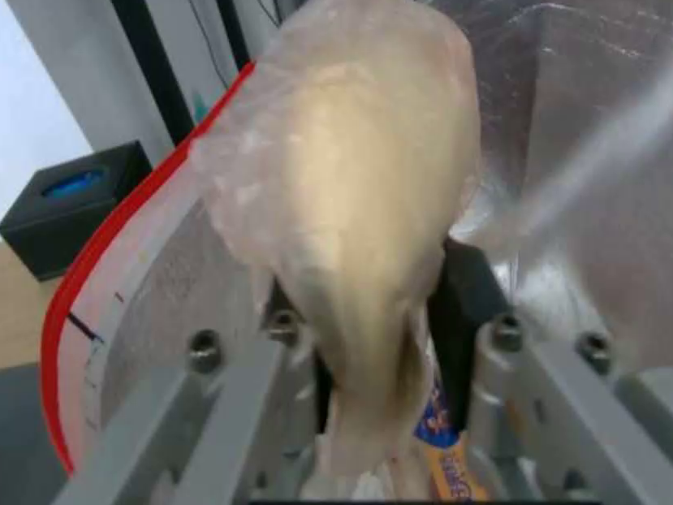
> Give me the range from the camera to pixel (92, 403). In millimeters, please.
The camera is 176 mm from pixel (92, 403).
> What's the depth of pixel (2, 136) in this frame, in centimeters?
Roughly 69.1 cm.
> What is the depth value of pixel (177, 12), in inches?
Estimated at 40.6 in.
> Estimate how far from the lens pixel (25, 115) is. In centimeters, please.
Estimated at 67.1 cm.
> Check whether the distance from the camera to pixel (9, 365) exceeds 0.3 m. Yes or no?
yes
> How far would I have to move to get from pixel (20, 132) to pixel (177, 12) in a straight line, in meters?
Roughly 0.485 m in a straight line.
